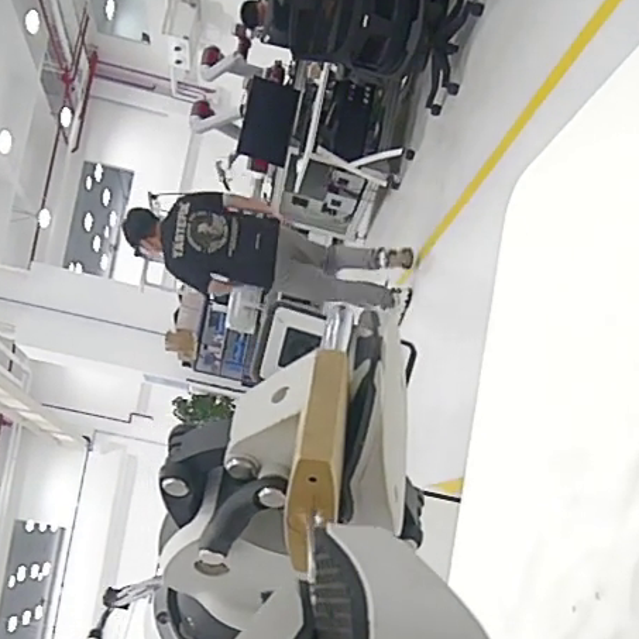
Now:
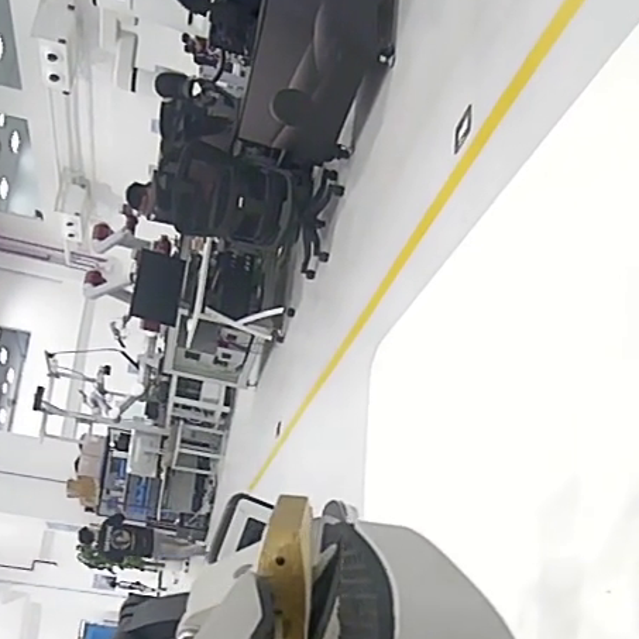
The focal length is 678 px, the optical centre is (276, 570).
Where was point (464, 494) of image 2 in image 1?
[611, 346]
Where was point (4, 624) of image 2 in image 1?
[103, 473]
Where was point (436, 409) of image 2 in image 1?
[589, 249]
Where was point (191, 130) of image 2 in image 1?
out of view
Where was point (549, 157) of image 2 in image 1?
out of view
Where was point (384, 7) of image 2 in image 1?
out of view
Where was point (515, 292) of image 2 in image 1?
out of view
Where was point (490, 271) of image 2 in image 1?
out of view
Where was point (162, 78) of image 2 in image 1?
out of view
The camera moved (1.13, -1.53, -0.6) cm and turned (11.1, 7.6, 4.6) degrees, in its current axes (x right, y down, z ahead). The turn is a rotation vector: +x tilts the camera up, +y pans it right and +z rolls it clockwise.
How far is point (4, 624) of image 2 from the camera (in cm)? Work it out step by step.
Match in image 1: (103, 473)
Lens distortion: small
With the camera's turn undone = (103, 473) rotated by (-11.1, -7.6, -4.6) degrees = (2, 622)
Parallax in x = 2 - 4 = -2 px, too small to triangulate
Estimated depth ≈ 623.3 cm
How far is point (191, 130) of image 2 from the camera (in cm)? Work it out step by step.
Match in image 1: out of view, so can't triangulate
Estimated depth ≈ 374.7 cm
